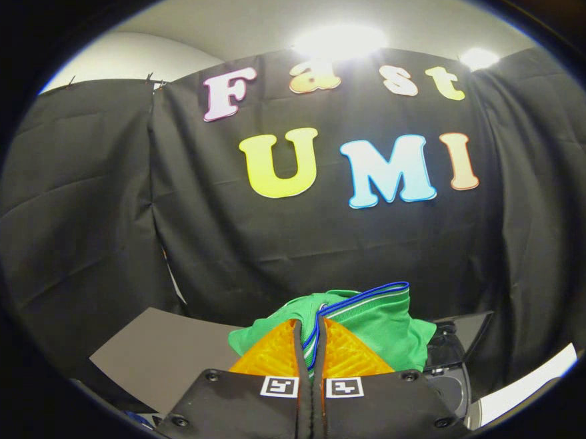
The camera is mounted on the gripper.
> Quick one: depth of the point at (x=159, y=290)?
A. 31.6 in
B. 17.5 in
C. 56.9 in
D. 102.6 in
A
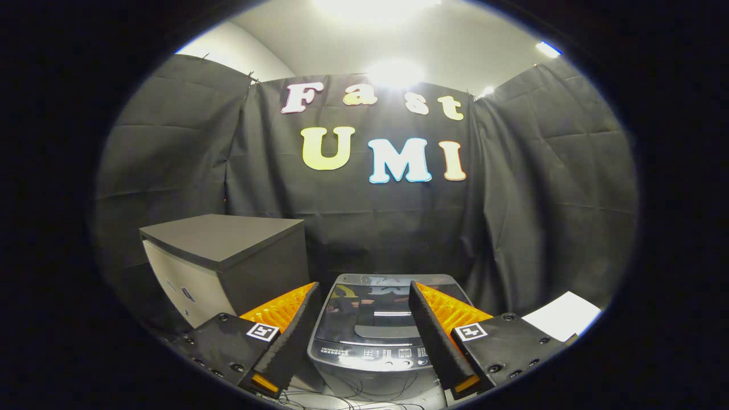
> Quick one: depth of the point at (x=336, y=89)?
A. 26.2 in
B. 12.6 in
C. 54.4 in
A
